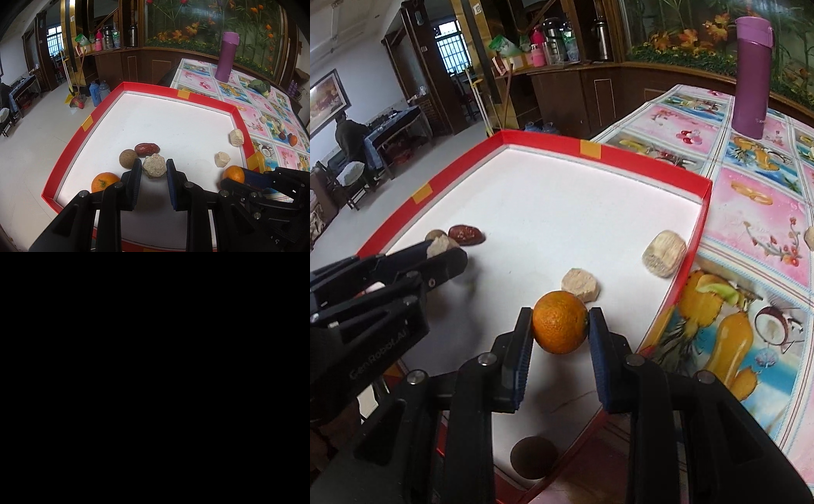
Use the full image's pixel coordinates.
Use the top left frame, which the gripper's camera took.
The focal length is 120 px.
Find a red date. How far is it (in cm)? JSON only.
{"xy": [147, 149], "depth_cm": 14.3}
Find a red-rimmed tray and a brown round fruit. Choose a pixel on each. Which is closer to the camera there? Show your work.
Red-rimmed tray: at (203, 99), depth ≈ 22.7 cm
Brown round fruit: at (128, 161), depth ≈ 12.7 cm
Depths: 12.7 < 22.7
Closer: brown round fruit
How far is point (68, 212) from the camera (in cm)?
4.5
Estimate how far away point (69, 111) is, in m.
1.516
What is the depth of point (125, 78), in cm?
134.4
